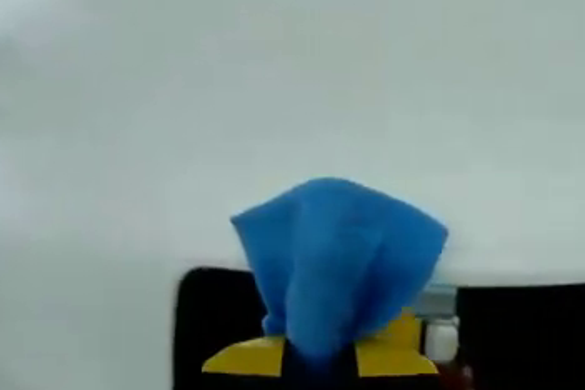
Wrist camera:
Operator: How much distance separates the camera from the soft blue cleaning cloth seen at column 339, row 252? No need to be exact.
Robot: The camera is 10 cm from the soft blue cleaning cloth seen at column 339, row 252.
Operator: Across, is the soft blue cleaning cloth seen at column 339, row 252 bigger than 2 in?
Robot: yep
